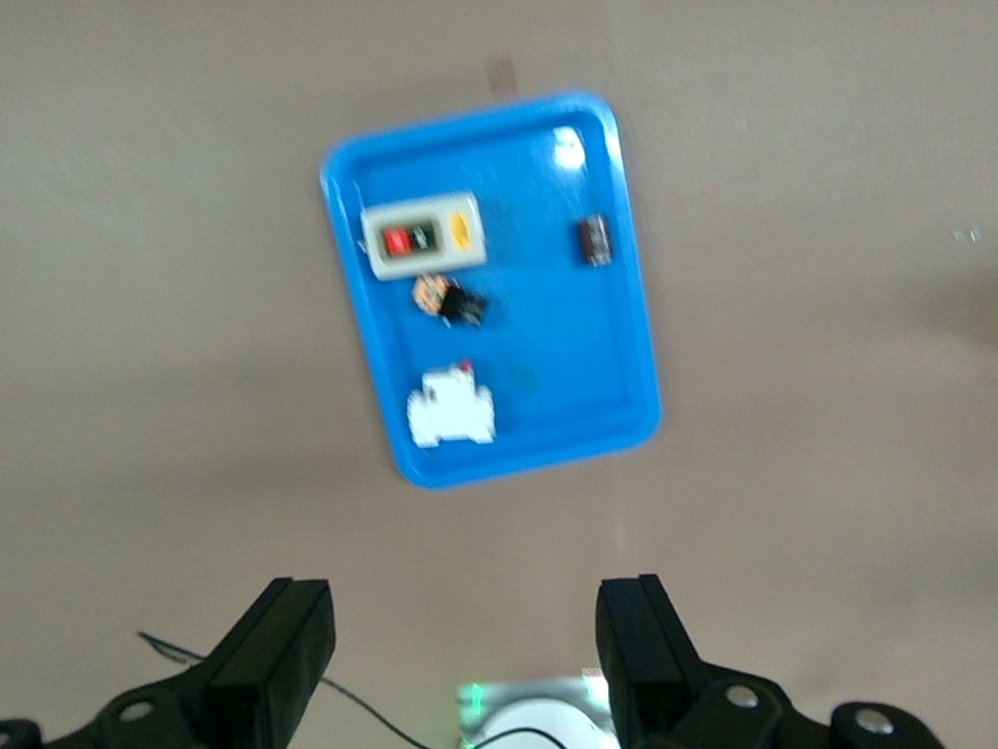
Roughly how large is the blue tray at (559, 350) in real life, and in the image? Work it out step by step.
True span ≈ 33.1 cm
Edges: (461, 117), (534, 467)
Span in pixels = √((534 - 461)² + (467 - 117)²) = 358 px
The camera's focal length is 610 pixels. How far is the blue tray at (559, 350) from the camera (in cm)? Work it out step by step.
Depth = focal length · true span / span in pixels = 610 · 33.1 / 358 = 56.4 cm
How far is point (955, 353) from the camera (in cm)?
61.9
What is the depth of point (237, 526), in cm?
63.1
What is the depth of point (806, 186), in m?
0.570
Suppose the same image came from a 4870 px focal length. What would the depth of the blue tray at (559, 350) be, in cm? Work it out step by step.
Depth = focal length · true span / span in pixels = 4870 · 33.1 / 358 = 450.3 cm
